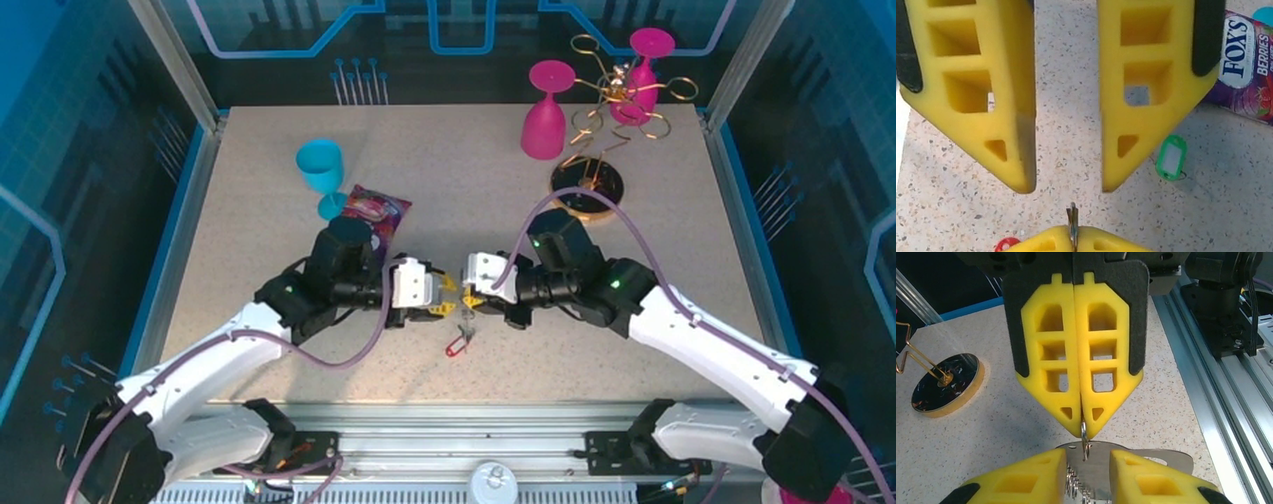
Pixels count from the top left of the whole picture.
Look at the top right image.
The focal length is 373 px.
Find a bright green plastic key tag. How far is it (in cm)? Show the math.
Pixel: (1171, 159)
Edges: (1158, 155), (1185, 158)
Size in the image = sqrt((1185 - 1158)^2 + (158 - 155)^2) = 27 px
Physical size ≈ 2.6 cm
Depth = focal length * physical size / size in the image = 373 * 2.6 / 27 = 35.9 cm
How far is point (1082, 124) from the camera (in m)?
0.340
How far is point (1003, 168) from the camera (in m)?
0.089
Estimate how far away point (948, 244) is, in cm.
27.3
